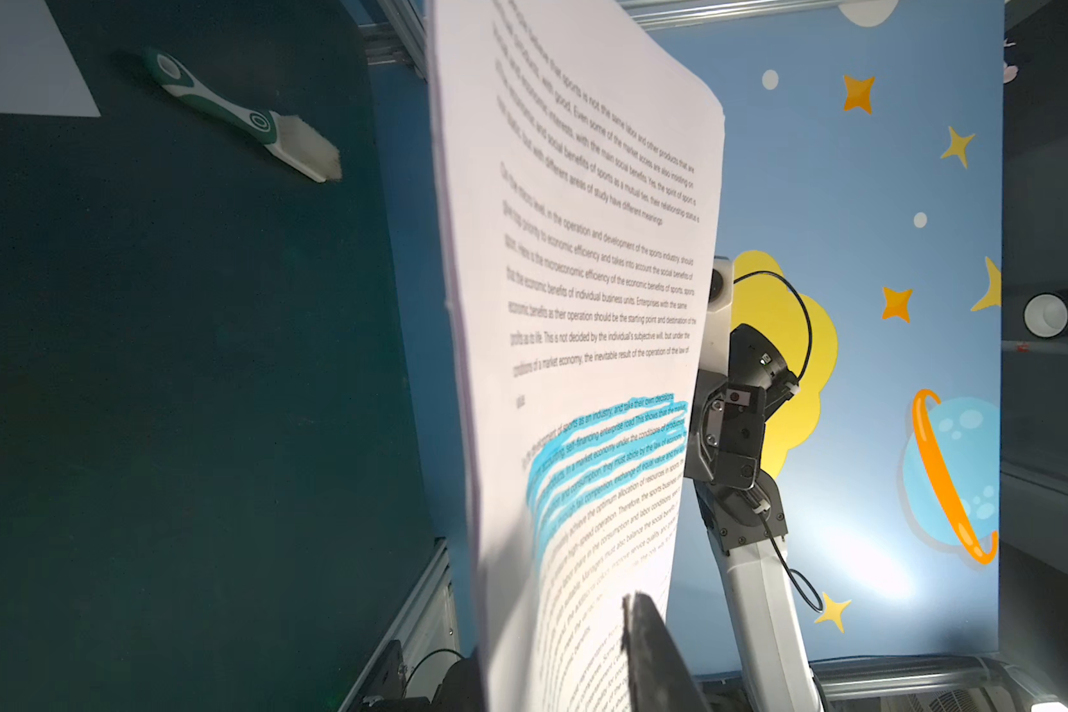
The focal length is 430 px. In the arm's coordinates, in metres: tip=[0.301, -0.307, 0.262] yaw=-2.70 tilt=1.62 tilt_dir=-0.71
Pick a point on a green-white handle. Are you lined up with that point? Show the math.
Green-white handle: pixel (165, 68)
Spot straight below the gripper: (542, 610)
Offset right in the image ≈ -0.245 m
Offset up in the image ≈ 0.186 m
Image right, in the arm's axes = (cos(yaw), sin(yaw)) = (cos(-2.70), sin(-2.70)) = (-0.904, -0.427)
Image up, in the arm's axes = (-sin(yaw), cos(yaw)) = (0.427, -0.904)
Move = offset right × image right + offset up × image up = -0.245 × (-0.904, -0.427) + 0.186 × (0.427, -0.904) = (0.301, -0.064) m
Target = tip + move = (0.301, -0.307) + (0.301, -0.064) = (0.602, -0.371) m
Distance to move = √(0.301² + (-0.064)²) = 0.308 m
Lined up (within 0.02 m)? 0.308 ≥ 0.02, so no
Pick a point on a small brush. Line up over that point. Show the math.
Small brush: pixel (289, 138)
Spot straight below the gripper: (542, 610)
Offset right in the image ≈ -0.244 m
Offset up in the image ≈ 0.281 m
Image right, in the arm's axes = (cos(yaw), sin(yaw)) = (cos(-2.70), sin(-2.70)) = (-0.904, -0.427)
Image up, in the arm's axes = (-sin(yaw), cos(yaw)) = (0.427, -0.904)
Move = offset right × image right + offset up × image up = -0.244 × (-0.904, -0.427) + 0.281 × (0.427, -0.904) = (0.341, -0.150) m
Target = tip + move = (0.301, -0.307) + (0.341, -0.150) = (0.642, -0.457) m
Distance to move = √(0.341² + (-0.150)²) = 0.373 m
Lined up to begin with (within 0.02 m)? 0.373 ≥ 0.02, so no
